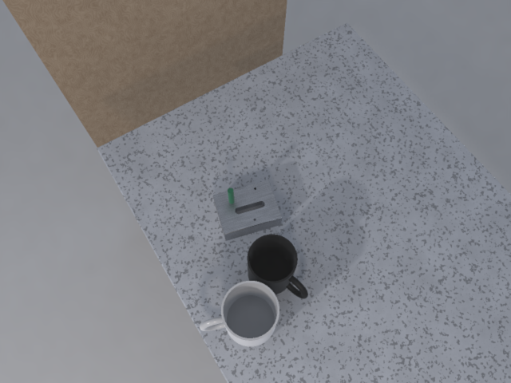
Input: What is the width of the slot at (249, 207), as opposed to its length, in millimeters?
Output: 12
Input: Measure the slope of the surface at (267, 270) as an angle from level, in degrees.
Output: 0
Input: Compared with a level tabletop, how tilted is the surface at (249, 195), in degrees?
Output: 0
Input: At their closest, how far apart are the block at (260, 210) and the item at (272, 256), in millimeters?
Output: 38
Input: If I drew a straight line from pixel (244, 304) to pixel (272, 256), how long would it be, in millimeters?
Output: 94
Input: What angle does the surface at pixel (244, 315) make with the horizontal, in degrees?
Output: 0
